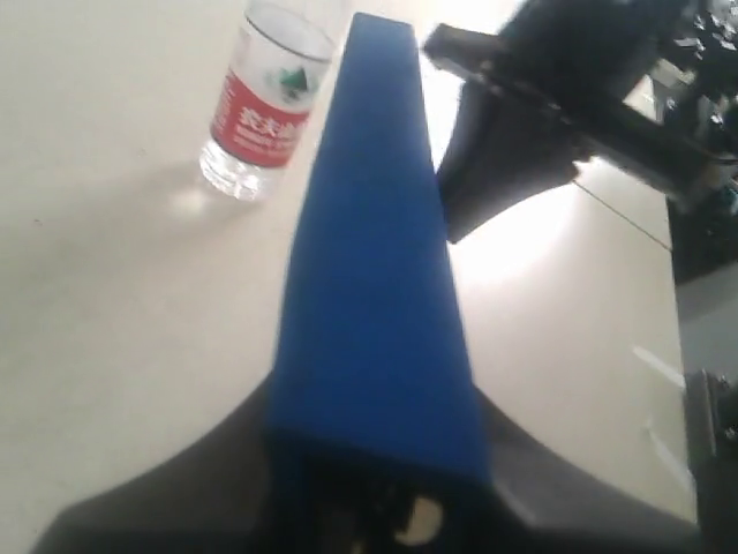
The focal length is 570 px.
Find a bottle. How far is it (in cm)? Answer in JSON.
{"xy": [288, 37], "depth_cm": 36.3}
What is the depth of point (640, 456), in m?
0.45
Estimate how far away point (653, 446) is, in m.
0.46
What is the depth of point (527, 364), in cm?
46.4
